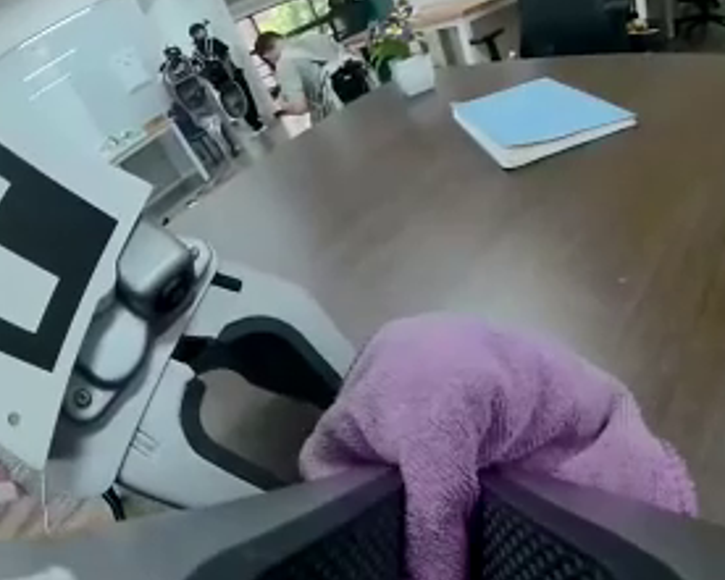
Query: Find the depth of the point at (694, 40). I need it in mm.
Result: 2197mm.
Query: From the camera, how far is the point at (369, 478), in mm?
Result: 98mm.
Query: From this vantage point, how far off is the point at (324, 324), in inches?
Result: 7.6in.
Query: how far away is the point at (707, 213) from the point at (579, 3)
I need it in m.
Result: 1.725m.
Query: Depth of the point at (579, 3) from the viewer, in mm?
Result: 1287mm.
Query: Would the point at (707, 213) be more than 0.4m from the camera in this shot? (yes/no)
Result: No.
